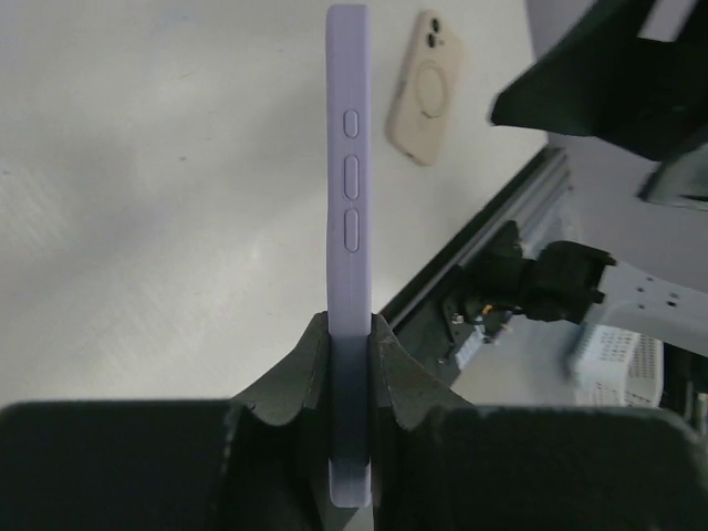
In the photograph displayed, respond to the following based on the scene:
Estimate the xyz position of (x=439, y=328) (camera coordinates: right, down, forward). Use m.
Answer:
(0.100, 0.067, 0.523)

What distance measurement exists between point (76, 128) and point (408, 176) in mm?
303

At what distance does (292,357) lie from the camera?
102 millimetres

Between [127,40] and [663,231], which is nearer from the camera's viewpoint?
[127,40]

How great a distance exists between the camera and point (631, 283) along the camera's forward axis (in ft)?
1.48

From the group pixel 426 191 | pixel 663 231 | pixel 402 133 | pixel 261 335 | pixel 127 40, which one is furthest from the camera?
pixel 663 231

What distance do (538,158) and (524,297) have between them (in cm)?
28.3

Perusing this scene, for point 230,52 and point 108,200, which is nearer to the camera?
point 108,200

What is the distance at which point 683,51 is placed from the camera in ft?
0.65

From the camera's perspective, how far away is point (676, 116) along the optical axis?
0.20 metres

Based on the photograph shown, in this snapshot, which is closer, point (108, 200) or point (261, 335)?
point (108, 200)

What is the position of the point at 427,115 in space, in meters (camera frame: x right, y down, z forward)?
(0.074, -0.164, 0.454)

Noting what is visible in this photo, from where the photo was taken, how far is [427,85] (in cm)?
45.0

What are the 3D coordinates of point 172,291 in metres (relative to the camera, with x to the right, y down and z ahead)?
(-0.128, 0.013, 0.301)

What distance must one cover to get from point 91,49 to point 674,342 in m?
0.55

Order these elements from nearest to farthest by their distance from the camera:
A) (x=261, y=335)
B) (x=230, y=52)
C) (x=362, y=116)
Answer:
(x=362, y=116)
(x=230, y=52)
(x=261, y=335)

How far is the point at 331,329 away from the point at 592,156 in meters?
0.74

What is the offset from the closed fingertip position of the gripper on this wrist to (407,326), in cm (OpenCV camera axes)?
(5.8, 4.3, 33.4)

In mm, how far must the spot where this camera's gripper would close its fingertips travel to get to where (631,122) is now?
185

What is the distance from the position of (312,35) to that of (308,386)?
34.8 cm

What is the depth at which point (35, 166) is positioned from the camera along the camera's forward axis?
0.24m

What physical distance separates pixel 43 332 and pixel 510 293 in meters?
0.46

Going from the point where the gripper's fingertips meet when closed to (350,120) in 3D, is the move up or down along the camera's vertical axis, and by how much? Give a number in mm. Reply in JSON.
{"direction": "up", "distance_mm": 56}

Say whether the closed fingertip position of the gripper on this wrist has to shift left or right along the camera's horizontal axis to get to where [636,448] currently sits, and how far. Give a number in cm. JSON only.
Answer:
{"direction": "right", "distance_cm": 2.2}

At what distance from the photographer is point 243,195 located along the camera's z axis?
1.083 ft

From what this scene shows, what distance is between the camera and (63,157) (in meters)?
0.25

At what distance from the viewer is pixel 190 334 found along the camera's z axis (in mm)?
314
